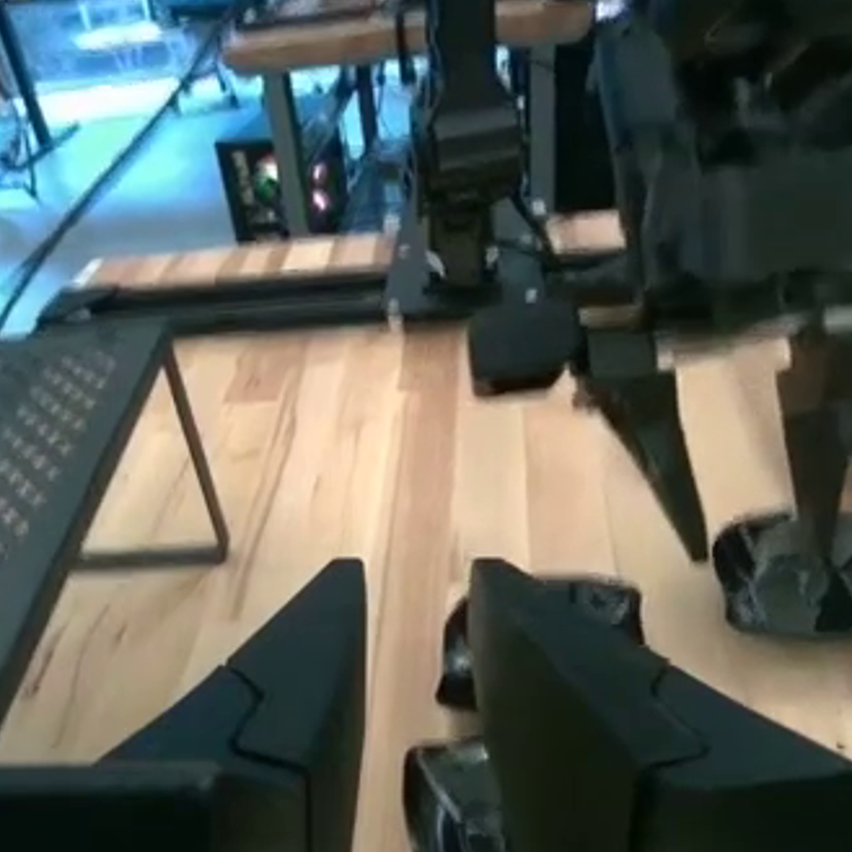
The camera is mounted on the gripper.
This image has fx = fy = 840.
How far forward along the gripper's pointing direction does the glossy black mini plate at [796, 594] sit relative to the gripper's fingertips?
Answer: approximately 24 centimetres
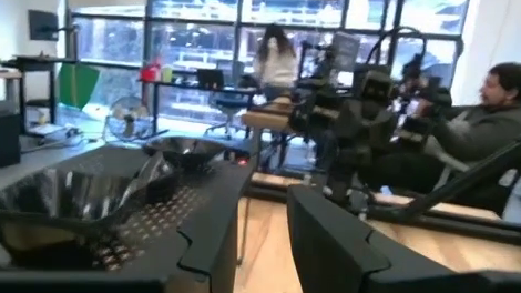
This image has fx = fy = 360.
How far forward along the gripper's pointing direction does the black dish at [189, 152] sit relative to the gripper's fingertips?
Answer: approximately 32 centimetres
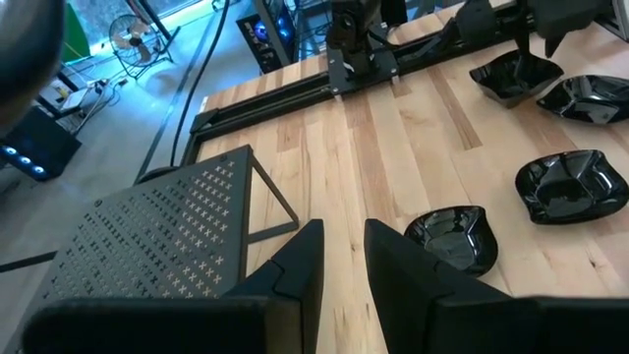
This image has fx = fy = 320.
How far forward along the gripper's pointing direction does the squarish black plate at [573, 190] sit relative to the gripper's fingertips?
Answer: approximately 20 centimetres
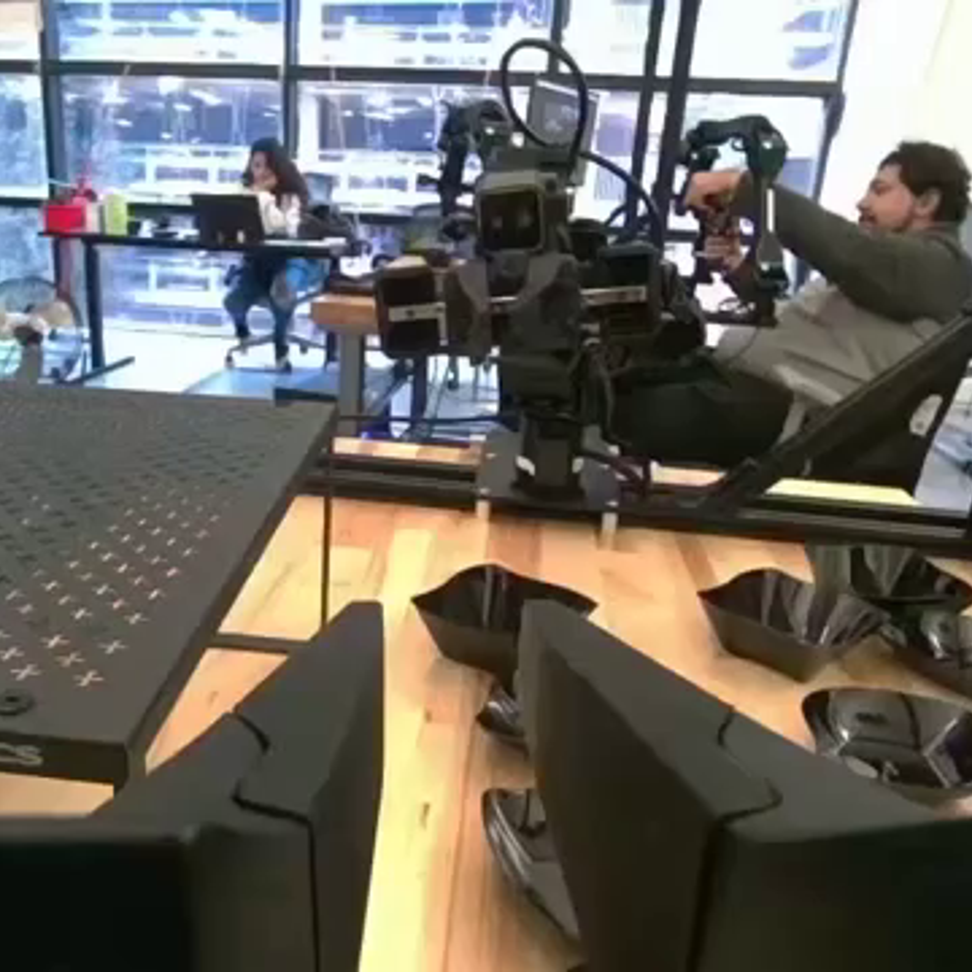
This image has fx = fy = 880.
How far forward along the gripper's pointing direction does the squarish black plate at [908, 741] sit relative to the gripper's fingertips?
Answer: approximately 27 centimetres
